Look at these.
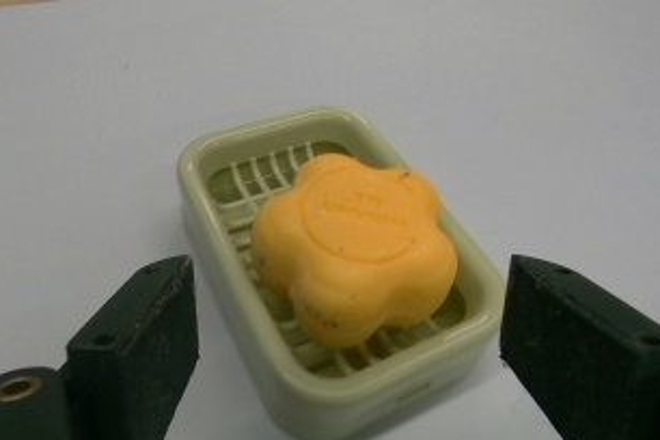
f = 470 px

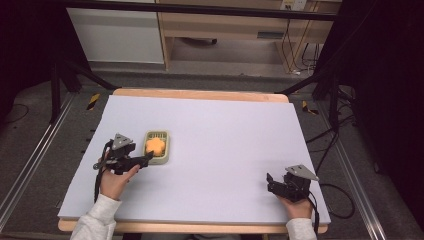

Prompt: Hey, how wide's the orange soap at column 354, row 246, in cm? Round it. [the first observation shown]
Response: 6

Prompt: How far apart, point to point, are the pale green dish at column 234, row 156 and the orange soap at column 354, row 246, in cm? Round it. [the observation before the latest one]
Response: 8

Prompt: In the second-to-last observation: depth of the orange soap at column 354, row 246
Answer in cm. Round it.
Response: 14

